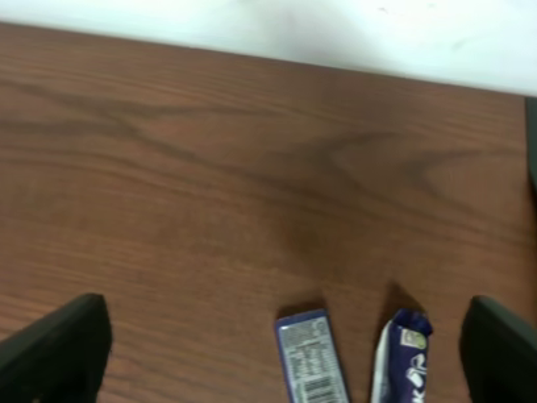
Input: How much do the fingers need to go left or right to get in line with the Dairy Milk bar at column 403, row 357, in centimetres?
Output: Close to 8.3 centimetres right.
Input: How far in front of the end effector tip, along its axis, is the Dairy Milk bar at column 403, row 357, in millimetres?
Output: 132 millimetres from the fingertips.
